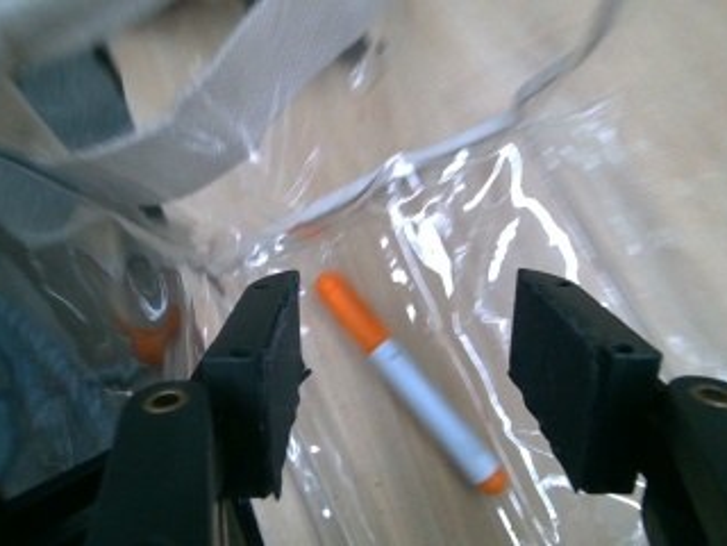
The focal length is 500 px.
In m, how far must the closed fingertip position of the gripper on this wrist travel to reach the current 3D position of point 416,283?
0.153

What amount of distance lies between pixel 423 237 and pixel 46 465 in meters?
0.230

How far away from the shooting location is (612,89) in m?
0.290

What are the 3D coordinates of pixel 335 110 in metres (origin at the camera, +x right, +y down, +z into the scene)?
(-0.017, -0.095, 0.290)

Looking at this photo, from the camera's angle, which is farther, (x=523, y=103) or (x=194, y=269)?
(x=523, y=103)

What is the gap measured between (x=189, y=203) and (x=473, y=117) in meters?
0.170

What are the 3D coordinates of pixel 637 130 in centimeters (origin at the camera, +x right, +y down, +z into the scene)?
(15.9, -8.2, 28.4)

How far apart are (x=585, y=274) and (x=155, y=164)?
229mm

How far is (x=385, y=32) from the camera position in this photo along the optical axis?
30.3cm

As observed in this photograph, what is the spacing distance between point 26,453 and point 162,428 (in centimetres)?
24.4

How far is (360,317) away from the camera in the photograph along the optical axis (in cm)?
25.2

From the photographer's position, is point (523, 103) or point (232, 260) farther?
point (523, 103)

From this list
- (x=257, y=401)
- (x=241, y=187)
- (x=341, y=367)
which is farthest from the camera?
(x=241, y=187)

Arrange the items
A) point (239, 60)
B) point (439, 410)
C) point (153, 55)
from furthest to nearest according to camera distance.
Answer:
1. point (153, 55)
2. point (439, 410)
3. point (239, 60)

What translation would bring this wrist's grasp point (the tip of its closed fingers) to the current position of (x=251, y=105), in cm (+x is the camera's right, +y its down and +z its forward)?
(-3.7, -4.8, 1.0)

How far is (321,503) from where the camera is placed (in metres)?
0.241

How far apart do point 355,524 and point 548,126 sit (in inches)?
9.42

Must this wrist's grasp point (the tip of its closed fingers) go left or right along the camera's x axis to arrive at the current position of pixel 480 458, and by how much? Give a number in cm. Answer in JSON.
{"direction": "right", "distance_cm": 4.7}

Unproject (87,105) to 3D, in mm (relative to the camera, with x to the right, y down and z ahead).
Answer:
(-165, -100, 294)

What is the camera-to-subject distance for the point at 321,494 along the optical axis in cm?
24.2

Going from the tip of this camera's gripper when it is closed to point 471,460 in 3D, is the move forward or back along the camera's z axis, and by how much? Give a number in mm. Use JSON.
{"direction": "forward", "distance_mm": 122}

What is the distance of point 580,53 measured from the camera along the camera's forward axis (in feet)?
0.972

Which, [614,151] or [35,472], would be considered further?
[614,151]

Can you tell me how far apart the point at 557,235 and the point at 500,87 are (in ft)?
0.315

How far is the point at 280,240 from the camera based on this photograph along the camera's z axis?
0.270 metres

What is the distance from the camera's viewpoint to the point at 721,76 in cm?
29.1

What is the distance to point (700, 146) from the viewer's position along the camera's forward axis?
281 mm
